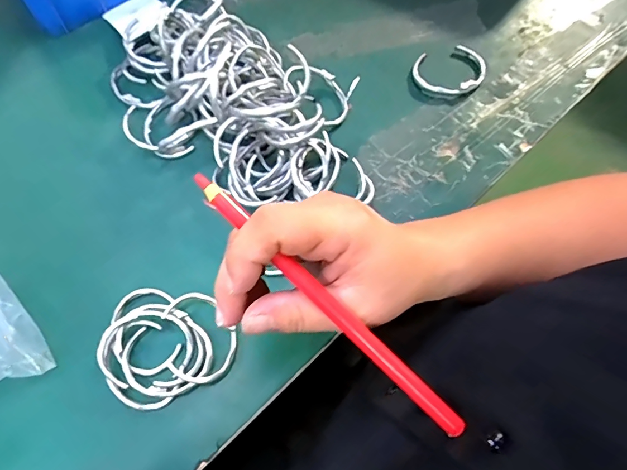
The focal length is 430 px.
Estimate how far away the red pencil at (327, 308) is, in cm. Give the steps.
Opposite edges: (195, 174), (462, 433)
Real size across the view ≈ 17.0 cm
Apparent size = √((462 - 195)² + (433 - 174)²) = 372 px
Distance from the camera = focal length · real size / apparent size = 430 · 17.0 / 372 = 19.7 cm
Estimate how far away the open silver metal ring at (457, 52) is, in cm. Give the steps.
Opposite edges: (412, 81), (486, 63)
Real size across the view ≈ 7.1 cm
Apparent size = √((486 - 412)² + (81 - 63)²) = 76 px
Distance from the camera = focal length · real size / apparent size = 430 · 7.1 / 76 = 40.2 cm
